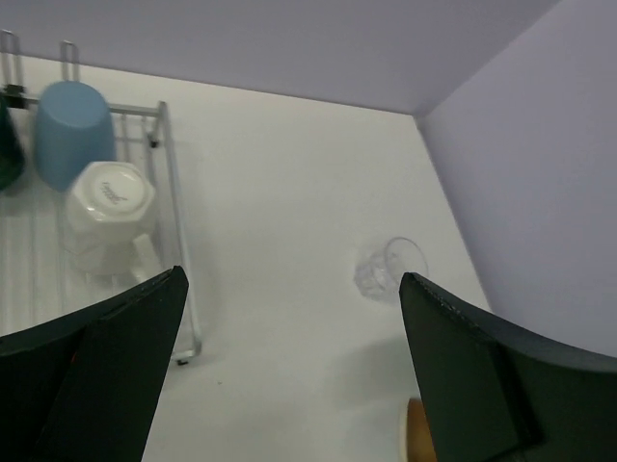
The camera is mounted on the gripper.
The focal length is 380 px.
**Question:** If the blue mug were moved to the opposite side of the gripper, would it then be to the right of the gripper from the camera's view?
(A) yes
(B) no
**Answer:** A

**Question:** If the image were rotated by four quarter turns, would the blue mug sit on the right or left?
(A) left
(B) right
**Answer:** A

